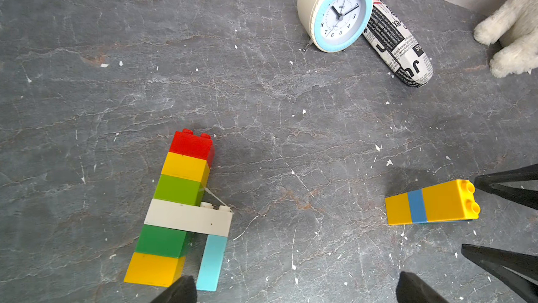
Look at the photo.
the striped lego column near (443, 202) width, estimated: 3.2 centimetres.
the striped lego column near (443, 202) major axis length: 9.1 centimetres.
